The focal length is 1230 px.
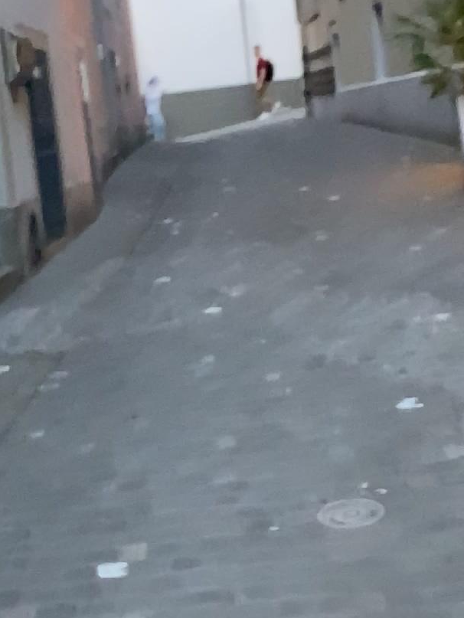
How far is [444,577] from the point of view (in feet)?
9.97

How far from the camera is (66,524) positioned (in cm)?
362

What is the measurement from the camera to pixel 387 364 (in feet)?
15.8

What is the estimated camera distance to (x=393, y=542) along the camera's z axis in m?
3.26

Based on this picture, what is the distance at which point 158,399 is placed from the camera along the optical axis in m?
4.72

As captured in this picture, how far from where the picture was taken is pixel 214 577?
3183mm
